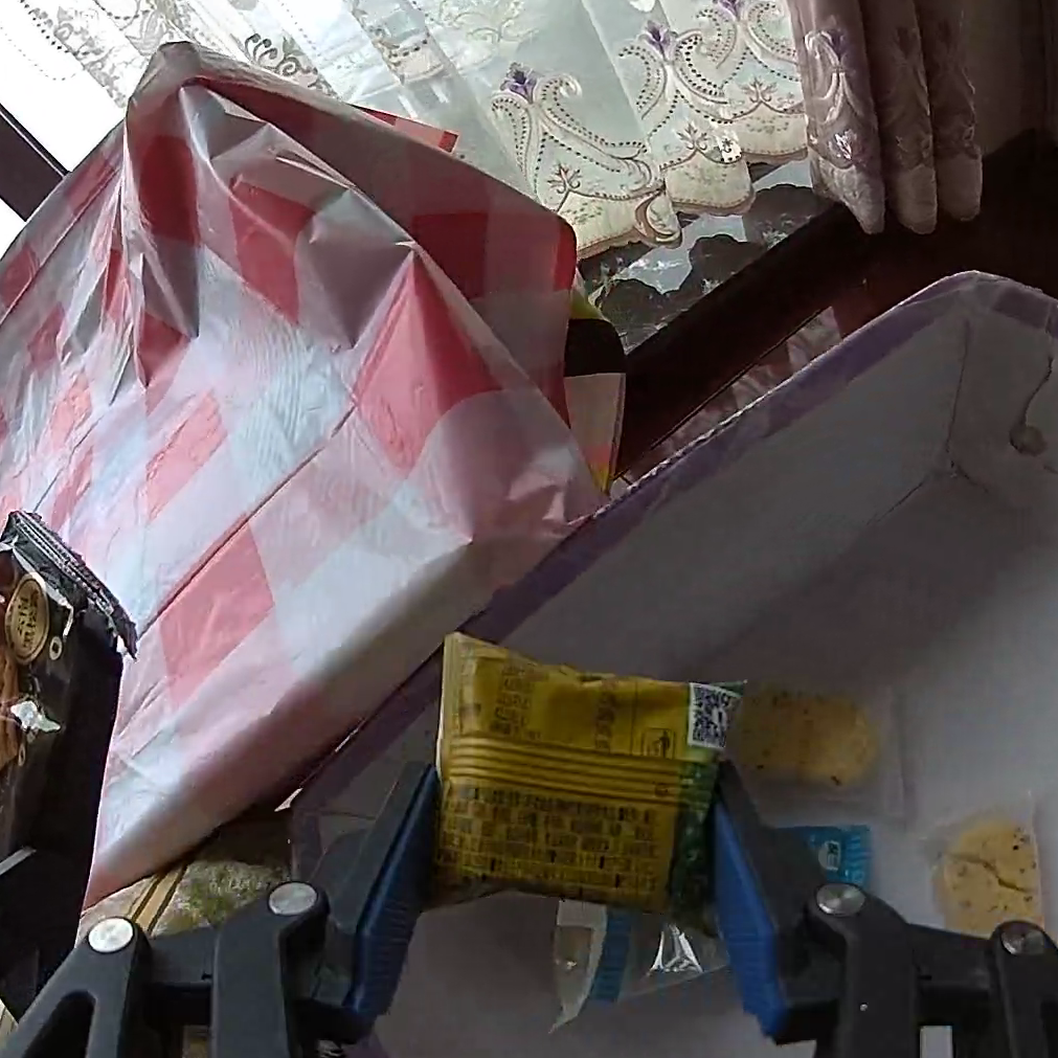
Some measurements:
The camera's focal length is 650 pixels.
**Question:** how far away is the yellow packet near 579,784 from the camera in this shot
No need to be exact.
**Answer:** About 10 cm

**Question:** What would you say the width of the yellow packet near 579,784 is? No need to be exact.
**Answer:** About 5 cm

